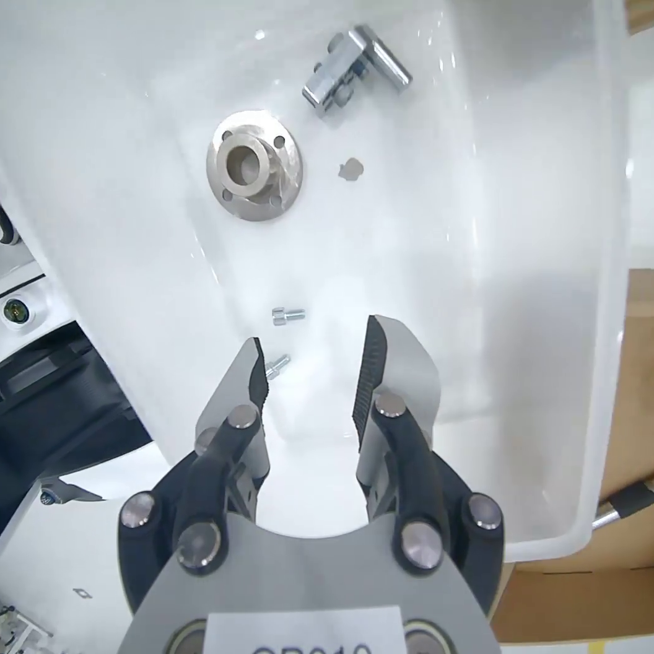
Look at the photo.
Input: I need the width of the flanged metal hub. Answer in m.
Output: 0.059 m
